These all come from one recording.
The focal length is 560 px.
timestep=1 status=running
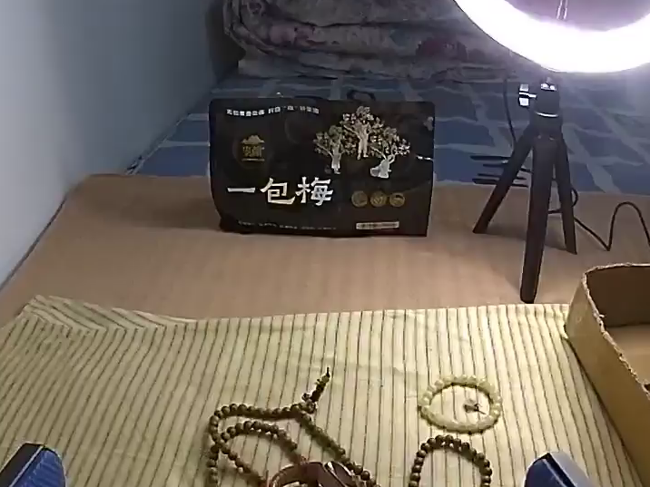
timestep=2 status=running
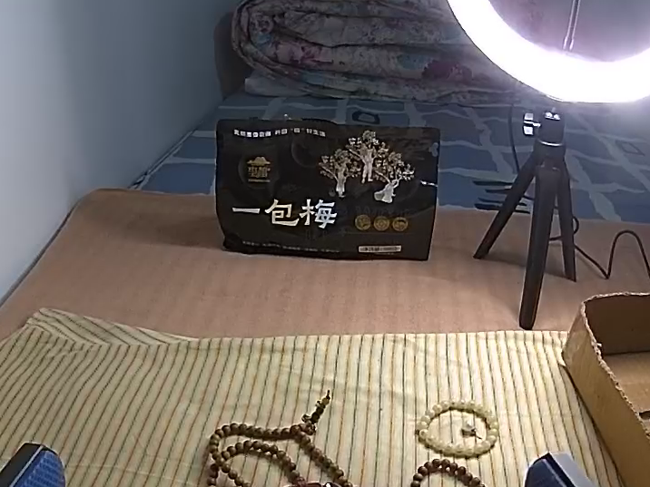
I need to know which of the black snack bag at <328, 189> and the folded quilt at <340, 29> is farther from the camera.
the folded quilt
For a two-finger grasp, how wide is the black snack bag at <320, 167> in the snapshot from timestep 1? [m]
0.145 metres
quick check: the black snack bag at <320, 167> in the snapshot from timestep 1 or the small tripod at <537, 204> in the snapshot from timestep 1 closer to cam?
the small tripod
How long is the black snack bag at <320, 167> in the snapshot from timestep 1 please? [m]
0.235 metres
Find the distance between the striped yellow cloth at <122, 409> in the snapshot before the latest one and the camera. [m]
0.401 metres
